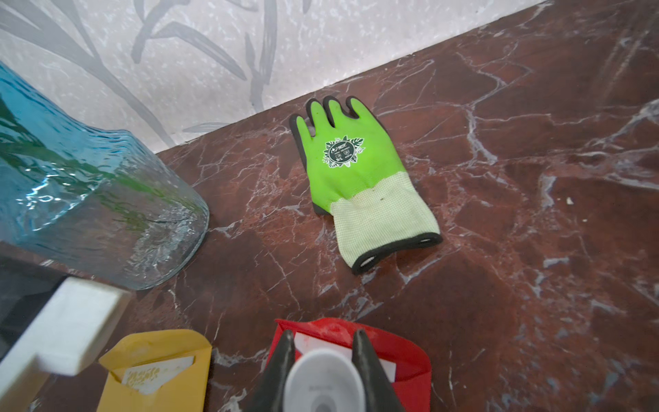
How far into the scene is the point at <47, 302>, counting from the camera? Answer in m. Roughly is fine.
About 0.09 m.

The point at <189, 140> vs the point at <129, 265>: is the first one nearer the camera? True or false?
False.

Camera-to-point at <443, 339> range? Answer in m. Roughly is fine.
About 0.15 m.

What's the camera depth reading for the point at <476, 392>? Answer in m. Roughly is fine.
About 0.13 m.

0.2 m: is the point at <145, 105> farther than that from the camera? True or false?
True.

How far is the point at <476, 392> located from the point at <189, 140>? Answer in m. Roughly is fine.
About 0.50 m.

